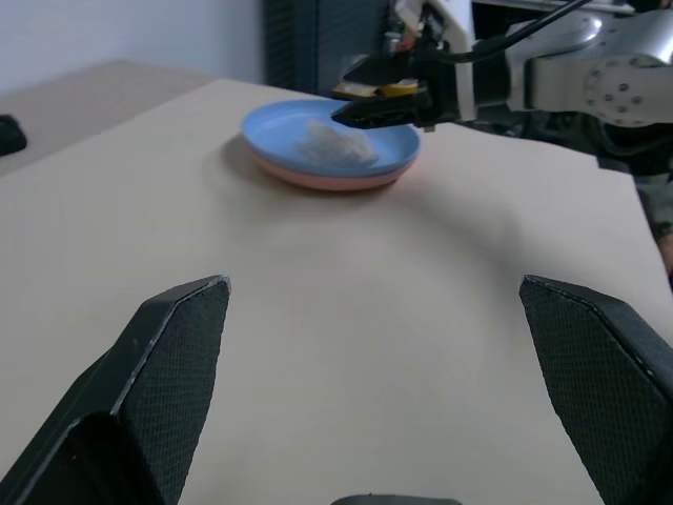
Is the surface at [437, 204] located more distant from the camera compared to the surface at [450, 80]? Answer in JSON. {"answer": true}
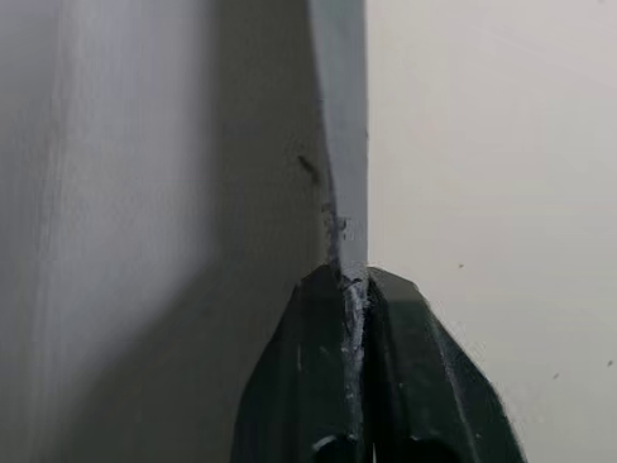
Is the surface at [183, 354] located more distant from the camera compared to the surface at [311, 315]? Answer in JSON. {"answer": true}
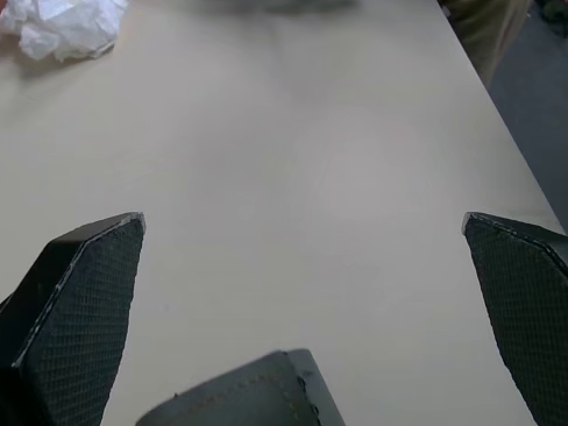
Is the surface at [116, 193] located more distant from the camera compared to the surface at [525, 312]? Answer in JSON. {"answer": true}
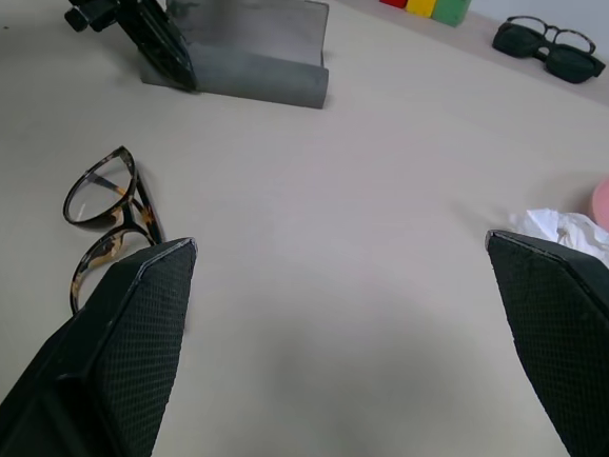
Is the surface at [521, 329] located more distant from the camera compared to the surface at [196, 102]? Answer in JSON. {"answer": false}
